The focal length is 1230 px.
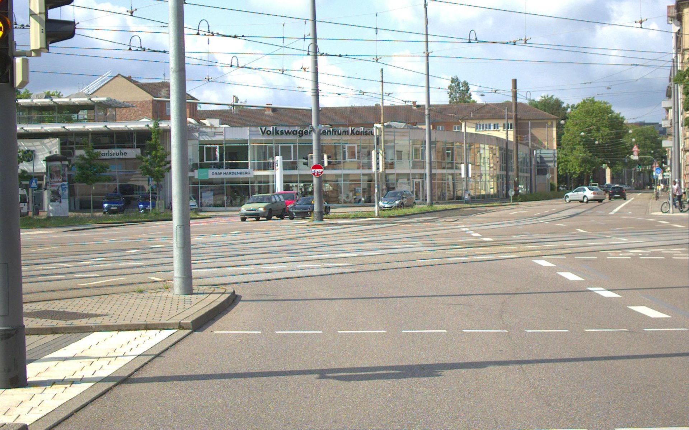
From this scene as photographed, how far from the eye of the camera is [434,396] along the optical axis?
9369mm

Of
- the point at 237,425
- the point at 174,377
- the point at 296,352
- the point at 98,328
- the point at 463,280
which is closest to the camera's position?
the point at 237,425

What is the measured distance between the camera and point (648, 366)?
11170 millimetres

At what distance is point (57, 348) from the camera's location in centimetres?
1230

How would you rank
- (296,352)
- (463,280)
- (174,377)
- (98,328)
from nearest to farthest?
(174,377) → (296,352) → (98,328) → (463,280)

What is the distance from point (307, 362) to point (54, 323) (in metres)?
3.81

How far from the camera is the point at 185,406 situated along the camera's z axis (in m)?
8.91

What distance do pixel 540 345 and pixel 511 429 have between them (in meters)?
4.71

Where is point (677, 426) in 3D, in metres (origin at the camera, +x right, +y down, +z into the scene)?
(2.23, 1.43, 8.17)

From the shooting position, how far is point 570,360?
11507 mm

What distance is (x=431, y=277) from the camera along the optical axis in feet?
70.9

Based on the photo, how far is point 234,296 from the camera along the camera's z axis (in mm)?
16750

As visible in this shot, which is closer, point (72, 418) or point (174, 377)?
point (72, 418)

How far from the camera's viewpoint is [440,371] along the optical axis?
422 inches

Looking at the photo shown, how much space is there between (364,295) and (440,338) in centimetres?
539

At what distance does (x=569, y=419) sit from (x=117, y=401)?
10.7ft

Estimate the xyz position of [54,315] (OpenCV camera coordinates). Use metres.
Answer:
(-3.41, 1.23, 14.55)

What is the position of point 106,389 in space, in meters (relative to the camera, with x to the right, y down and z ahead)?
(-1.84, 1.38, 9.55)

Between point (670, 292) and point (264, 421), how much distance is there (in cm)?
1230

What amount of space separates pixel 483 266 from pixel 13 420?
652 inches

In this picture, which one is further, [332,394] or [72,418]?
[332,394]

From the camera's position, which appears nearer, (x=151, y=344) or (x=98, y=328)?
(x=151, y=344)

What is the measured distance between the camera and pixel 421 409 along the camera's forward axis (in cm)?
883
